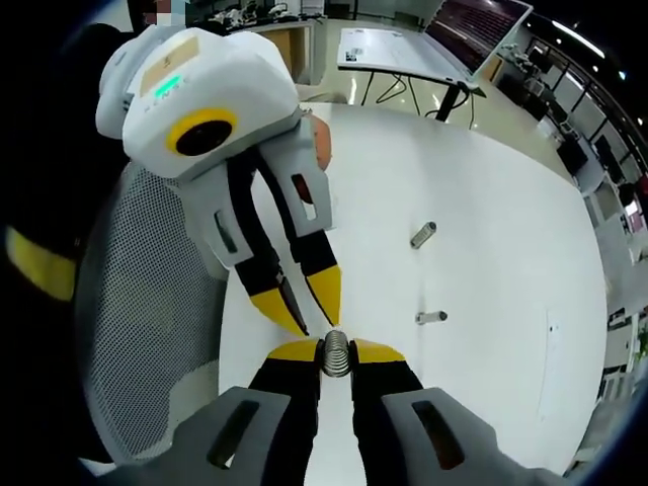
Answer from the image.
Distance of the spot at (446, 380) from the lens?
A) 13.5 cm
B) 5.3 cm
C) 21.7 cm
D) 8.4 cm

C

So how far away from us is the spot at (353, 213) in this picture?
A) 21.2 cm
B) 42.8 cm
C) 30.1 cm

C

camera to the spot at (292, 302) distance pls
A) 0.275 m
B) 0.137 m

B

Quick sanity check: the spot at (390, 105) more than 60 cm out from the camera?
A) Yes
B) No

A

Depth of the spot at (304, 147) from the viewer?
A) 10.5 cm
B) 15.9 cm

A

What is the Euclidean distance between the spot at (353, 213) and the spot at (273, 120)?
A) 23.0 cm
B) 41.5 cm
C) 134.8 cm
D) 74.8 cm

A

